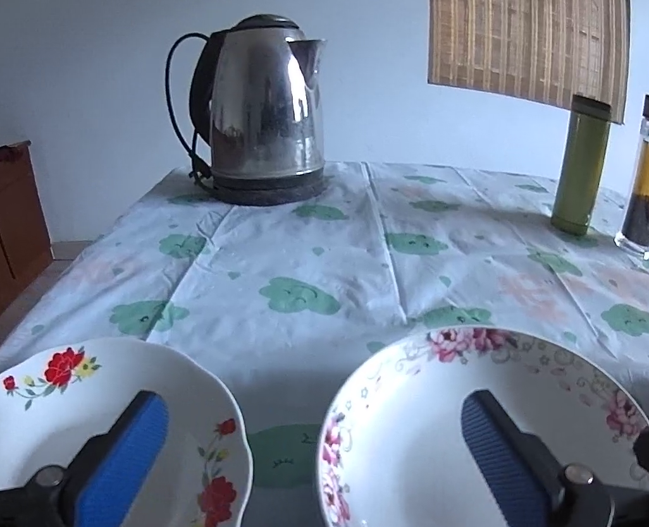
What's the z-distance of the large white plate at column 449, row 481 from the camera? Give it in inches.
6.2 in.
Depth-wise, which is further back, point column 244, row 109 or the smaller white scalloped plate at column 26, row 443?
Point column 244, row 109.
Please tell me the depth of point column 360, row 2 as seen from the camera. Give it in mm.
1425 mm.
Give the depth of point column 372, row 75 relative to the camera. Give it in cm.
159.5 cm.
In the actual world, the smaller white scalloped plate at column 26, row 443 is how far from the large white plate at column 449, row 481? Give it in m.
0.230 m.
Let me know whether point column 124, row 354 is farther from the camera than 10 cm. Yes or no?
Yes.
